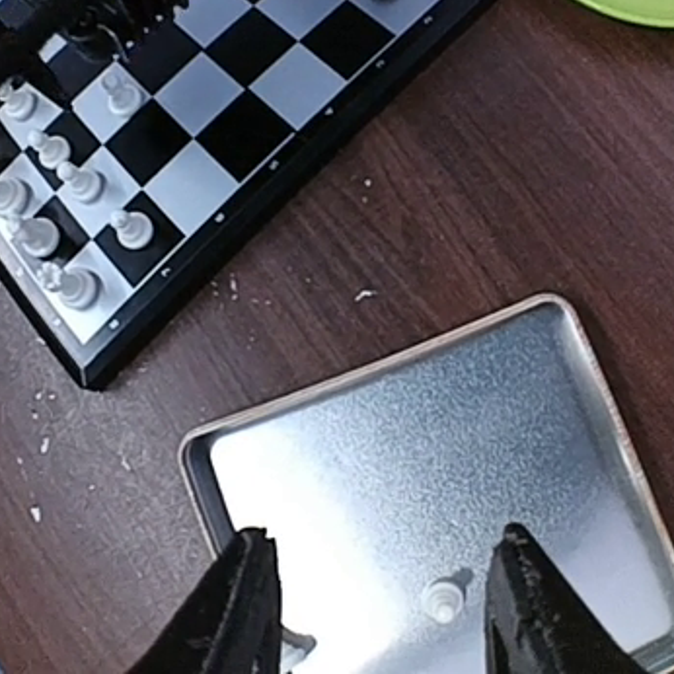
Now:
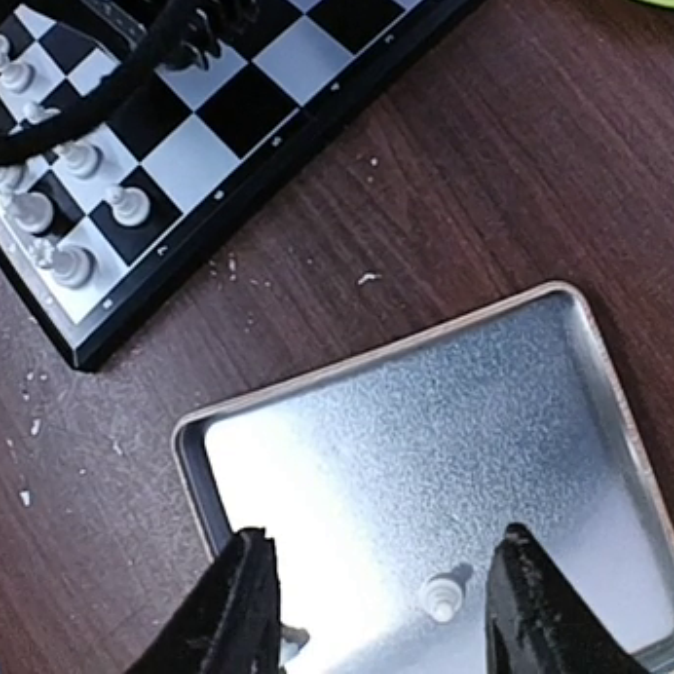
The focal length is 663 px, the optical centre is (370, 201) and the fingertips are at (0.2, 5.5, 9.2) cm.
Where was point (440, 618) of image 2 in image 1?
[442, 620]
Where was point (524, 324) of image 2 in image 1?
[516, 335]
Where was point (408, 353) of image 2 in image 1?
[404, 366]
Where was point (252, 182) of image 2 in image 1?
[251, 204]
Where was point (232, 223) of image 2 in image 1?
[233, 244]
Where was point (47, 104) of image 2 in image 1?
[51, 131]
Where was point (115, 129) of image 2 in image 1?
[118, 155]
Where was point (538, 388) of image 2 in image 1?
[531, 397]
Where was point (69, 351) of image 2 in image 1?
[77, 370]
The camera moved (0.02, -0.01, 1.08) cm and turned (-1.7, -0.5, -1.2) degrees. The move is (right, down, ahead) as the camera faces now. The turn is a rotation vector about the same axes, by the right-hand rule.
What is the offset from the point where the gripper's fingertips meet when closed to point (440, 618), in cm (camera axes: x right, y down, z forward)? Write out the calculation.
In image 1: (442, 620)
Lens distortion: too large to triangulate
Estimated depth ≈ 21.7 cm
Right of the camera ≈ 2.7 cm
Down from the camera ≈ 15.9 cm
From the fingertips = (right, down, depth) - fingertips = (2.7, 15.9, 21.7) - (0.2, 5.5, 9.2) = (2.5, 10.4, 12.5) cm
Would the fingertips close on that exact spot? no
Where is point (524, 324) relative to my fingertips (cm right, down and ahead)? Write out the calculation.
In image 1: (516, 335)
Lens distortion: small
With the camera's turn undone = (516, 335) rotated by (1.7, 0.5, 1.2) degrees = (519, 318)
Parallax in y = 318 - 324 = -6 px, too small to triangulate
Estimated depth ≈ 24.9 cm
Right of the camera ≈ 6.0 cm
Down from the camera ≈ 4.7 cm
From the fingertips = (right, down, depth) - fingertips = (6.0, 4.7, 24.9) - (0.2, 5.5, 9.2) = (5.8, -0.8, 15.7) cm
Would the fingertips close on that exact spot? no
